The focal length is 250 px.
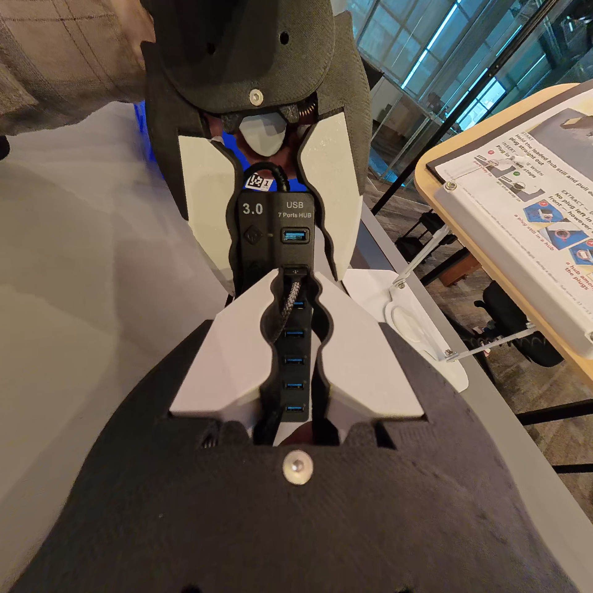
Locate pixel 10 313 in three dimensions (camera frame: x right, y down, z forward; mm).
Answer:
(-206, 12, 179)

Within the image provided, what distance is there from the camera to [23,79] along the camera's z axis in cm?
15.9

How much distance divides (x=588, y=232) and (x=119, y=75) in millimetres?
418

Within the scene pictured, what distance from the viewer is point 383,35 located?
14.175ft

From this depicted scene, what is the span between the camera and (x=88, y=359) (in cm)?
18.5

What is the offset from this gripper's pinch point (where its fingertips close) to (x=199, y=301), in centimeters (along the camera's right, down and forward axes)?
(-9.9, 2.0, 10.2)

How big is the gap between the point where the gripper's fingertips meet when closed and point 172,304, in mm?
150

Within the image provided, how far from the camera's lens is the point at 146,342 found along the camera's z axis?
0.690 feet

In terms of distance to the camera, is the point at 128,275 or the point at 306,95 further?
the point at 128,275

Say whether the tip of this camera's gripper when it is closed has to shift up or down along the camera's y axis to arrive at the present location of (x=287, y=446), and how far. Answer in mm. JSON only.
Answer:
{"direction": "down", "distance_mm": 47}

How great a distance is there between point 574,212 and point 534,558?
34.3 centimetres

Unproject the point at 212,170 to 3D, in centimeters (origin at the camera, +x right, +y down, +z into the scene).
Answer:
(-4.2, -6.4, 12.5)

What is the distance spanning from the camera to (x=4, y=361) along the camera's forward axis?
16.4cm

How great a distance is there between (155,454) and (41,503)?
0.16 metres

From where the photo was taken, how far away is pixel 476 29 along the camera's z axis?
437.1cm

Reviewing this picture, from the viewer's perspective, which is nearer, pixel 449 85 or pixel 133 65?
pixel 133 65

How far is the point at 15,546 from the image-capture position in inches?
5.00

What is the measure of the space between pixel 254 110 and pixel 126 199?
24.8 centimetres

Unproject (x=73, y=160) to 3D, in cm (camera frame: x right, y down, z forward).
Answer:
(-25.3, -15.4, 28.2)

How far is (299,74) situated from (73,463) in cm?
24.6

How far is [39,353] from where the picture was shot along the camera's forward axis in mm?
174

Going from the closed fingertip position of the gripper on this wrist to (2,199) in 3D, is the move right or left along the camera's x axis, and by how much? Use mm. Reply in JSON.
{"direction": "left", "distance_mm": 262}

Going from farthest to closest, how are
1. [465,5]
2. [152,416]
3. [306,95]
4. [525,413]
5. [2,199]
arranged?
[465,5] → [525,413] → [2,199] → [306,95] → [152,416]

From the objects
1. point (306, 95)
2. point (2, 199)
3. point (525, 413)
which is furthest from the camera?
point (525, 413)

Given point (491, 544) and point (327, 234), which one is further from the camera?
point (327, 234)

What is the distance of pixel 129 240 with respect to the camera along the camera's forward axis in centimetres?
25.8

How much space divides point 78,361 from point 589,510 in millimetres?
2814
